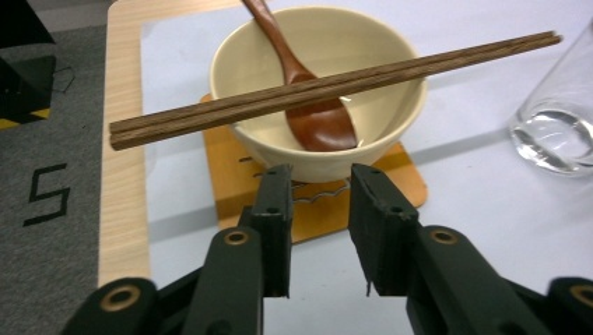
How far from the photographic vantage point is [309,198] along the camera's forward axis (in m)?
0.201

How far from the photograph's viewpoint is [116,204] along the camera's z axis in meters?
0.226

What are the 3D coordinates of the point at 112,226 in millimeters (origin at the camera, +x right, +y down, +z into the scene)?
(-132, 42, 217)

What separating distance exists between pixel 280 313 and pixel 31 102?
138.9 centimetres

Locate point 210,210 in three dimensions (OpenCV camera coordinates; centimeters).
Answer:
(-5.6, 2.8, 20.1)

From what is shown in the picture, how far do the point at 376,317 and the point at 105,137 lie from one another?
0.252 metres

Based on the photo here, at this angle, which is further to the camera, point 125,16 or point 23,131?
point 23,131

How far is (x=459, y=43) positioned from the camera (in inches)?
11.38

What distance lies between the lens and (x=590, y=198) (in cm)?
20.4

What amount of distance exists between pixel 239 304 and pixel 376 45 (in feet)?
0.626

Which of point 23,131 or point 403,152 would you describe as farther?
point 23,131

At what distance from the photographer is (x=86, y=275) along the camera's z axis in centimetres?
80.4

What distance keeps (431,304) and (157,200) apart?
0.614 feet

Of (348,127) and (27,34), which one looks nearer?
(348,127)

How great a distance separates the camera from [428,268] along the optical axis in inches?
2.42

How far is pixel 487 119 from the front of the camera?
24.0 centimetres

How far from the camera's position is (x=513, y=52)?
0.562 ft
